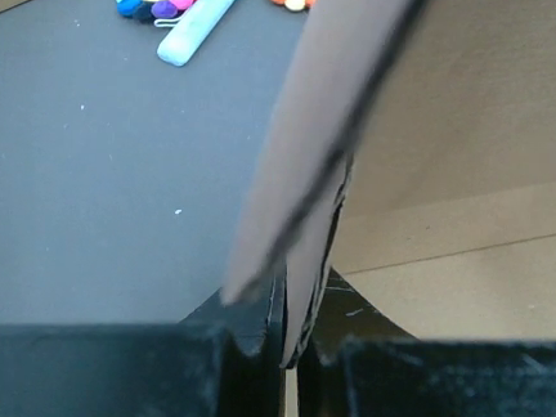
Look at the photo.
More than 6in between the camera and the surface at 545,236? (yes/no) Yes.
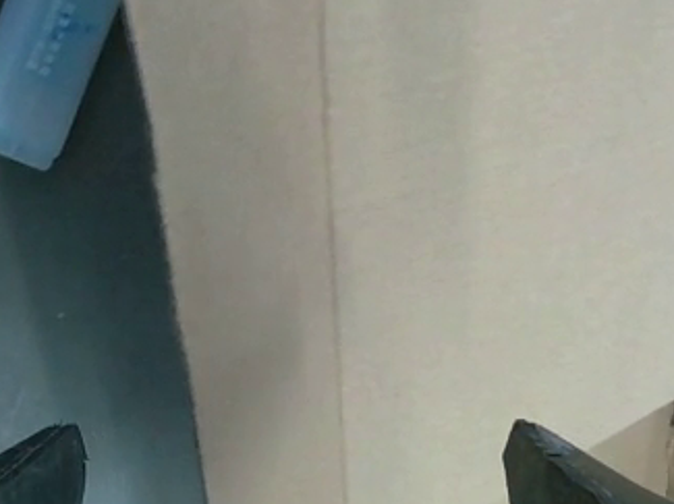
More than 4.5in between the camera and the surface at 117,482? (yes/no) Yes.
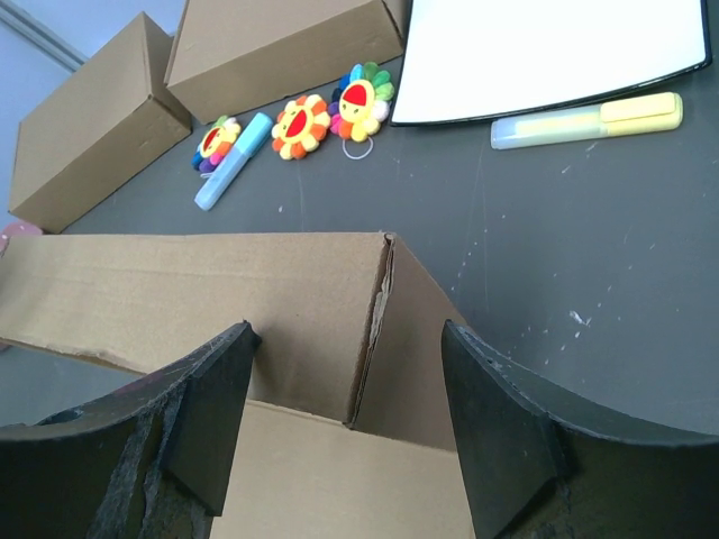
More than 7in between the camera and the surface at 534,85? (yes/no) Yes.
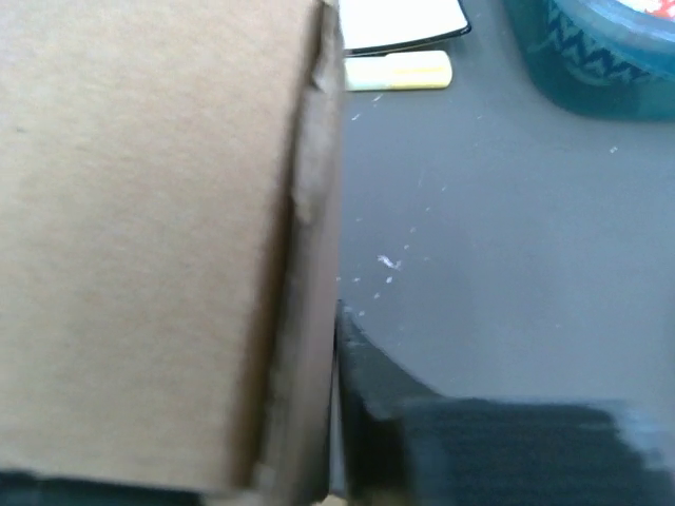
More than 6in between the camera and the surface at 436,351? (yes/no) Yes.
